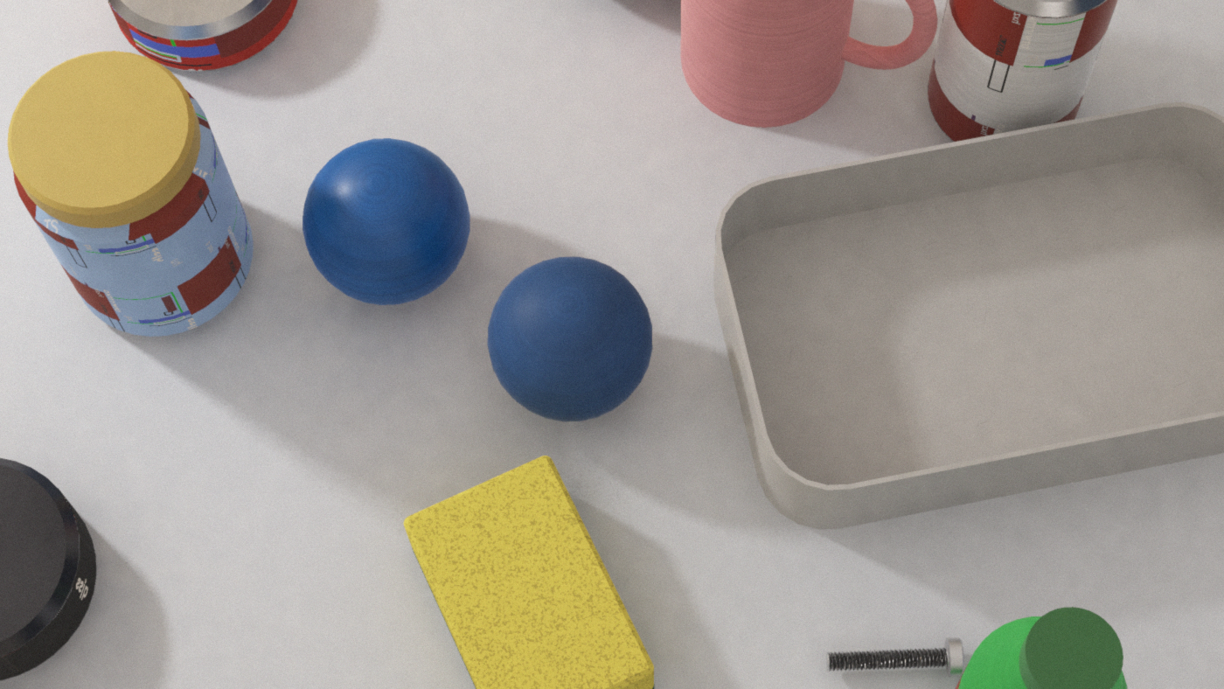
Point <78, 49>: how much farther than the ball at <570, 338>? ~0.133 m
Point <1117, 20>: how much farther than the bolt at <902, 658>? ~0.125 m
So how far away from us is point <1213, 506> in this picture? ~0.837 m
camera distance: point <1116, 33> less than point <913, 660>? no
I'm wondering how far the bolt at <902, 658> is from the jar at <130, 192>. ~0.344 m
